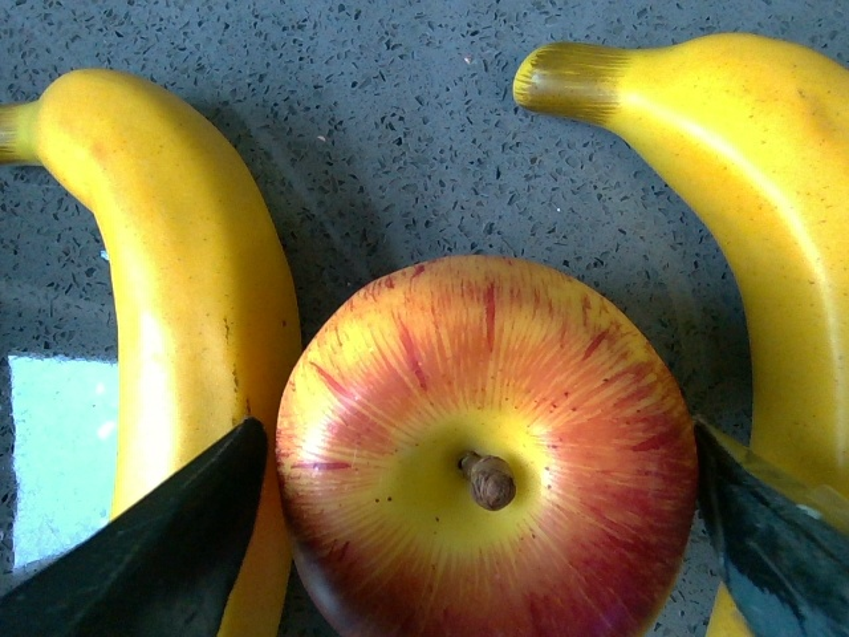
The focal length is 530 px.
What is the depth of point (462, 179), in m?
0.15
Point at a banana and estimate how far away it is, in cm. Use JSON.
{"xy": [202, 279], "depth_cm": 11.3}
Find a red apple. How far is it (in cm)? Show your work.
Position in the image: (458, 361)
Opposite edges: (277, 446), (694, 446)
Span in pixels = 694 - 277 = 417 px
Physical span ~ 6.6 cm
Depth = focal length * physical span / span in pixels = 530 * 6.6 / 417 = 8.4 cm
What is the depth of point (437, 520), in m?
0.08
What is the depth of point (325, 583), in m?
0.08
